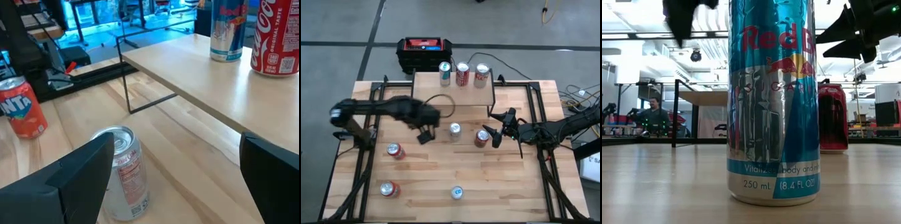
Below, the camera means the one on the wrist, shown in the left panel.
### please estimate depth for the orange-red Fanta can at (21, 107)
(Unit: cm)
Its depth is about 43cm.

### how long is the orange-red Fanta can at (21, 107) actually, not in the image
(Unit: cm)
About 13cm.

